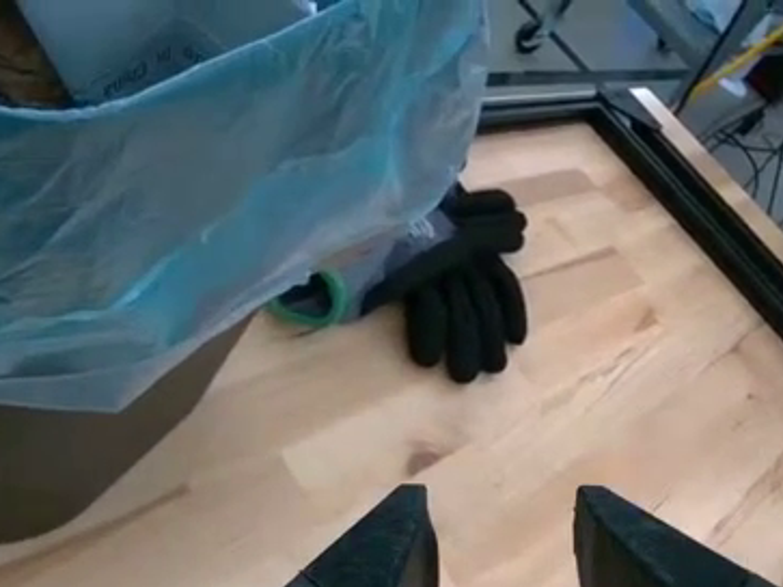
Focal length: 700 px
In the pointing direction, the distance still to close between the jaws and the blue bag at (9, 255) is 0.025 m.
